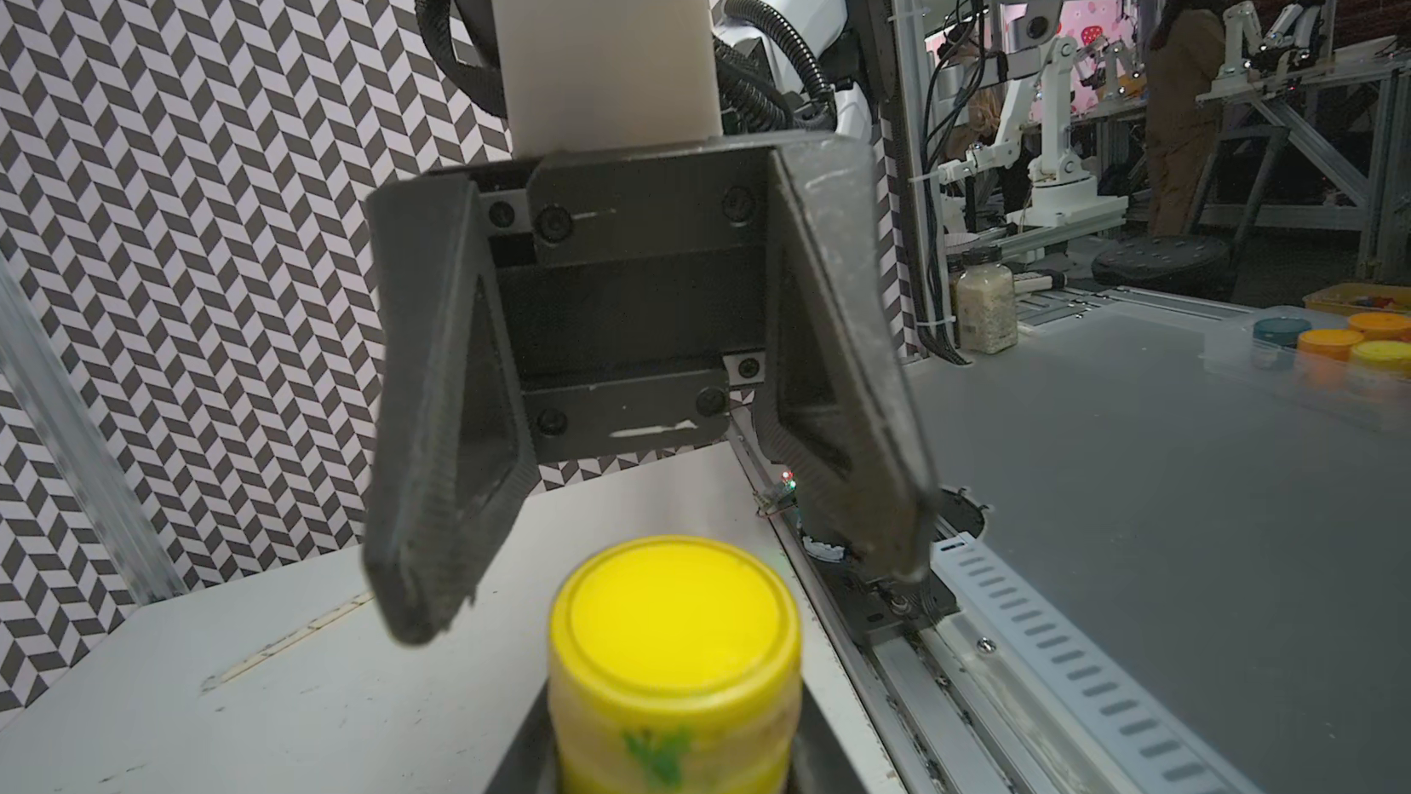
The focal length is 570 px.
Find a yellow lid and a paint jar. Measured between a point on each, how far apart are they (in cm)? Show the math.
Yellow lid: pixel (673, 620), depth ≈ 7.2 cm
Paint jar: pixel (668, 768), depth ≈ 6.2 cm
Difference in the image plane ≈ 1.1 cm
Depth difference = 7.2 - 6.2 = 1.0 cm
Distance = sqrt(difference in the image plane^2 + depth difference^2) = sqrt(1.1^2 + 1.0^2) = 1.5 cm
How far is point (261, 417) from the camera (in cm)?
66.6
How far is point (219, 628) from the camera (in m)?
0.567
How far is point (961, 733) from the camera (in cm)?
28.8
